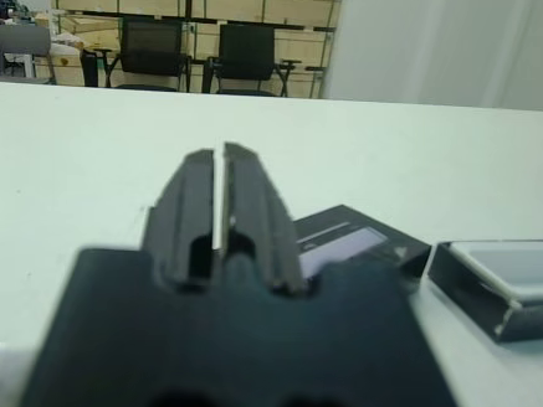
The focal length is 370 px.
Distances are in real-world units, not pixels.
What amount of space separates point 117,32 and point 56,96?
8.722 ft

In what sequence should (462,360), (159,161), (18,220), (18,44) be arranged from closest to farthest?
(462,360) → (18,220) → (159,161) → (18,44)

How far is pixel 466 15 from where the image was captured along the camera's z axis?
9.666 ft

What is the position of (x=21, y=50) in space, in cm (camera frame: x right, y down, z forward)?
(-168.1, -104.2, 221.6)

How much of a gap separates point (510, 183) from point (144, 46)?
8.611 feet

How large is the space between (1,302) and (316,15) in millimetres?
3233

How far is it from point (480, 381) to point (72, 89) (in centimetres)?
65.2

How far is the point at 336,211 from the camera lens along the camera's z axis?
0.701 feet

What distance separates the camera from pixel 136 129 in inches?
16.04

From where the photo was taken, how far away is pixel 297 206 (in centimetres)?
27.6

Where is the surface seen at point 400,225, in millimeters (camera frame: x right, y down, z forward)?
(87, 15, 271)

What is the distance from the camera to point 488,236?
0.273 metres

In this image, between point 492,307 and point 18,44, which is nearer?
point 492,307

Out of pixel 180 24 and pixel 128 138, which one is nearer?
pixel 128 138

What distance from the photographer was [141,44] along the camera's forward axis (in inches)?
97.36

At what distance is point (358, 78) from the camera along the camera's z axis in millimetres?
3034

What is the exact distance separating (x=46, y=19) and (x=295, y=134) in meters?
3.130

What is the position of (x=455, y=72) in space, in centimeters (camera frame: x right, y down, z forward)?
(142.4, -103.4, 309.8)

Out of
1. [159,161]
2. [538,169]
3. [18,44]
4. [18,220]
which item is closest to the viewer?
[18,220]

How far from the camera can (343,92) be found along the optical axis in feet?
10.056

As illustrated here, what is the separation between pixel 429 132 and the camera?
0.562m

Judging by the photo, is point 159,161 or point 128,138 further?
point 128,138

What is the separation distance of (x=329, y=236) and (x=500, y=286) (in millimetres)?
72
